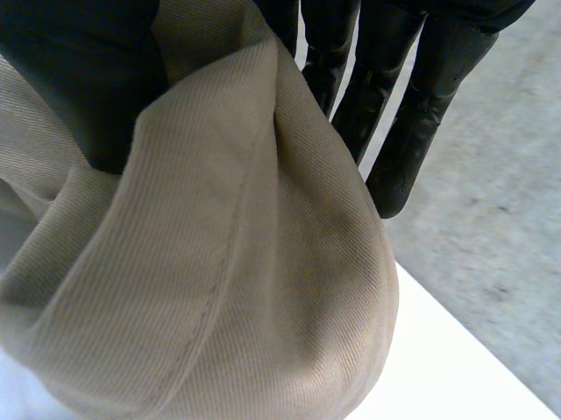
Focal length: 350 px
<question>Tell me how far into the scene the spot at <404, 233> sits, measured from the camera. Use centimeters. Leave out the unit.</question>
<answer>57.9</answer>
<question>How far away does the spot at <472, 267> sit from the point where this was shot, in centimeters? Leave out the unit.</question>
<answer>51.7</answer>
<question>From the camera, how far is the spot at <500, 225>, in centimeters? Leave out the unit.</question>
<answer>50.2</answer>
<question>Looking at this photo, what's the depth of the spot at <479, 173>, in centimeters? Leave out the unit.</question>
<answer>52.5</answer>
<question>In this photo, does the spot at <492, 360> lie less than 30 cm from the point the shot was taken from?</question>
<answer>No.</answer>
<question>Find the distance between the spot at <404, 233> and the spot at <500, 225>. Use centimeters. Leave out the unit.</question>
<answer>13.8</answer>
